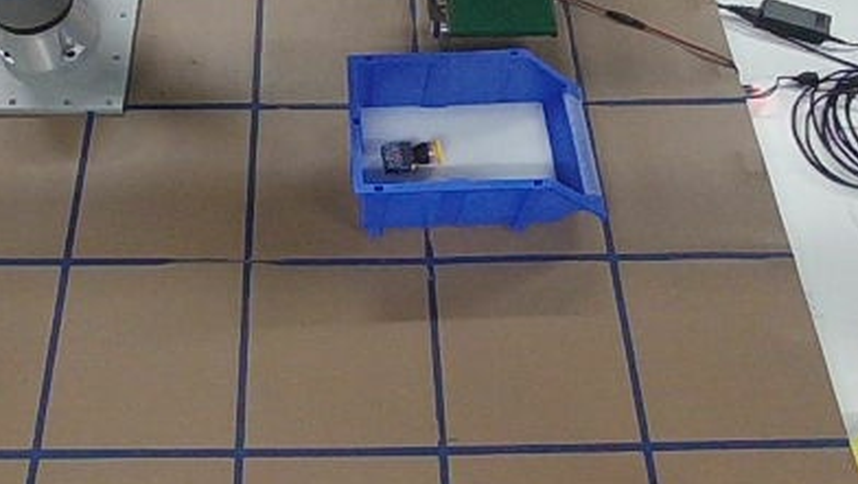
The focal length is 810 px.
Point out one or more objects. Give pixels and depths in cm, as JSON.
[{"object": "yellow push button", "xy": [397, 156], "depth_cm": 107.3}, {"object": "red black wire pair", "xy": [607, 12], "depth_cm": 125.7}, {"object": "black power adapter", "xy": [806, 22], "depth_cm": 132.5}, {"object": "white foam pad right bin", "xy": [482, 143], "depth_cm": 111.2}]
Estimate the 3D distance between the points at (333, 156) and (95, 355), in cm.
40.8
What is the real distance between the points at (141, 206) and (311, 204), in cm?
23.4
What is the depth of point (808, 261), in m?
1.131
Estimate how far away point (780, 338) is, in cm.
100.2
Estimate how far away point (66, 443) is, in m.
0.953
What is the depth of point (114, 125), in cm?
116.7
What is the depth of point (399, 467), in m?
0.935
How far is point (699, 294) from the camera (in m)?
1.031
